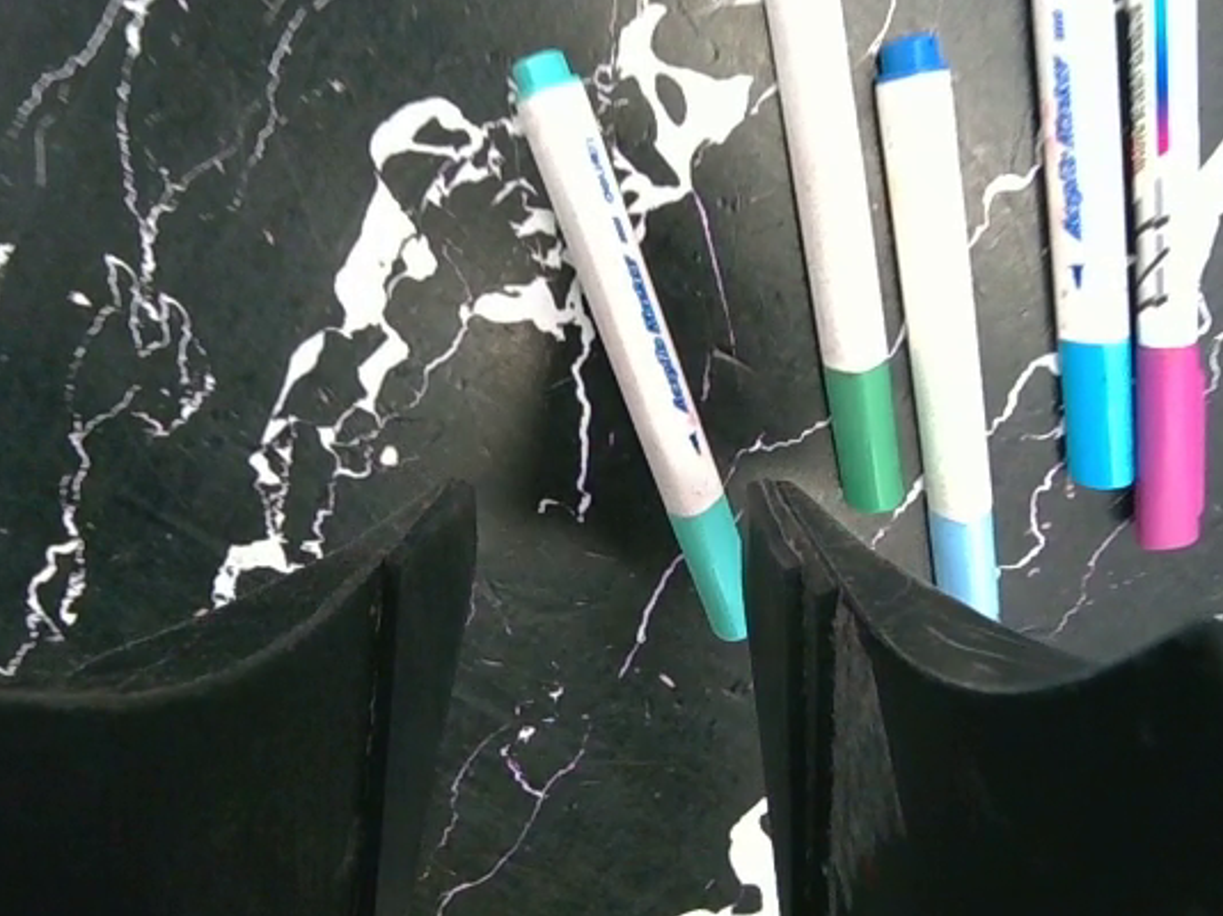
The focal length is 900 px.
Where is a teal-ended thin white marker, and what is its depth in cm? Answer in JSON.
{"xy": [555, 111], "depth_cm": 16.3}
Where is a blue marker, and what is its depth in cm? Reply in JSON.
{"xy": [1079, 111], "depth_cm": 15.9}
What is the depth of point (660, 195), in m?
0.176
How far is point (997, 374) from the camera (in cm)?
18.2
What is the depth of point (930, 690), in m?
0.057
